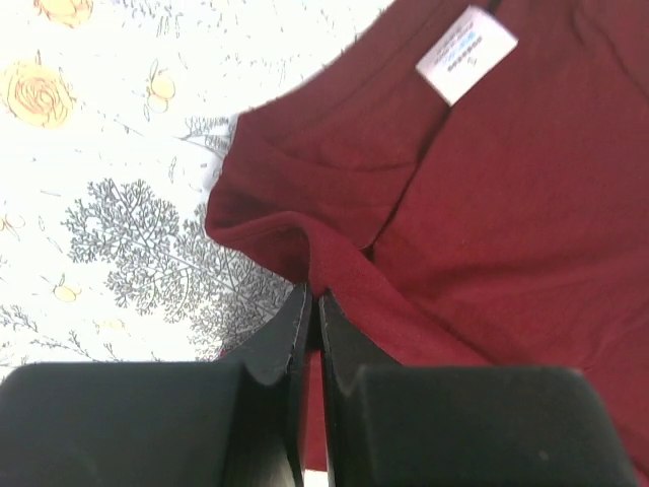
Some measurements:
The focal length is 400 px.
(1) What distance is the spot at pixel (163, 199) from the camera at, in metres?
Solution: 0.190 metres
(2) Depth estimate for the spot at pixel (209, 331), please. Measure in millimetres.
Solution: 227 millimetres
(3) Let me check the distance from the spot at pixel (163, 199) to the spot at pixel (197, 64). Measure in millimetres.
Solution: 63 millimetres
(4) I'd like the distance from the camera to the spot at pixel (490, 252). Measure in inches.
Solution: 8.5 inches
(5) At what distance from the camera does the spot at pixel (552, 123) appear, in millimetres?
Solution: 192 millimetres
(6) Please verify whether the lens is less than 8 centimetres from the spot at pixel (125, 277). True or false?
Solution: false
